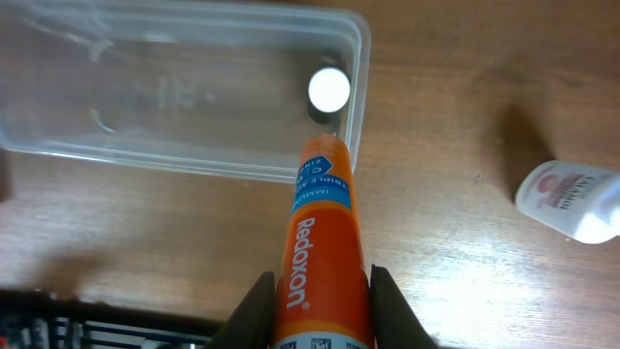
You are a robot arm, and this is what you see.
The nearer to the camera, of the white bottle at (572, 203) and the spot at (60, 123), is the white bottle at (572, 203).
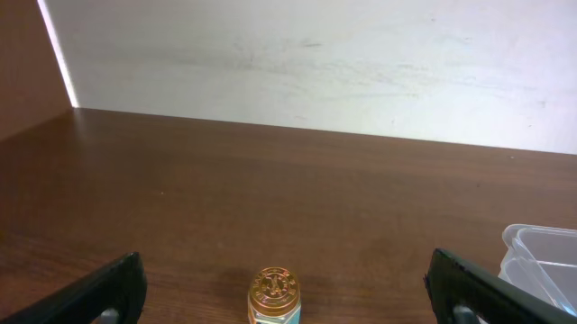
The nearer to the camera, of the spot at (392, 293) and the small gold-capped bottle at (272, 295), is the small gold-capped bottle at (272, 295).
